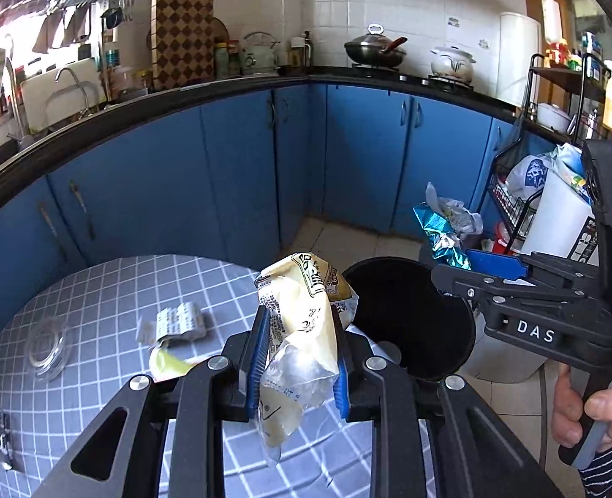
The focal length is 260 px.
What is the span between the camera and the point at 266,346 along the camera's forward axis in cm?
9.4

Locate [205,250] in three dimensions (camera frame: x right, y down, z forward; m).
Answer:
(-0.273, 0.003, 0.674)

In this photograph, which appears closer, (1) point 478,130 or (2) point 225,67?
(1) point 478,130

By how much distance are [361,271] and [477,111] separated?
39.21 inches

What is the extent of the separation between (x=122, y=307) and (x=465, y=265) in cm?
33.2

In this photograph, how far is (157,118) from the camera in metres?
0.41

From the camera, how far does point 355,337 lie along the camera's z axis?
0.09 m

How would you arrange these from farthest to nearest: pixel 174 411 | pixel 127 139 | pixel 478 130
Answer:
pixel 478 130 > pixel 127 139 > pixel 174 411

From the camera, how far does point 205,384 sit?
63 millimetres

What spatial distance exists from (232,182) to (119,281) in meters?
0.51

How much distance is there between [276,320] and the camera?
0.335 ft

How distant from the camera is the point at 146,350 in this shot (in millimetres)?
198

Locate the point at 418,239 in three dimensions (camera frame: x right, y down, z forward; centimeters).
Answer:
(60.0, -5.3, 130.5)

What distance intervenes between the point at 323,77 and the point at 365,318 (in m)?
1.03

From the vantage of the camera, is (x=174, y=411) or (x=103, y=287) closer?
(x=174, y=411)

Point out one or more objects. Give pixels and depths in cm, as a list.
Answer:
- silver wrapper [182, 318]: 20.9 cm
- tabletop [99, 286]: 25.0 cm
- cream wrapper [302, 320]: 9.7 cm

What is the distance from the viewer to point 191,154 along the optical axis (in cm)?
53.0

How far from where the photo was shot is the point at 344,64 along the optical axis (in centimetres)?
133.7
